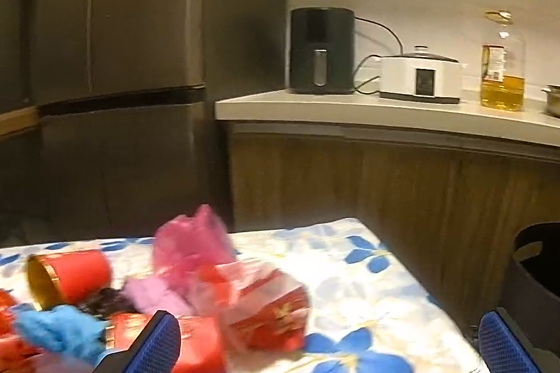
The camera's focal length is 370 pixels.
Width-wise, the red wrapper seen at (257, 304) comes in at 0.09 m.
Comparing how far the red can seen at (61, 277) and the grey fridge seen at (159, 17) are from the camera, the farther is the grey fridge.
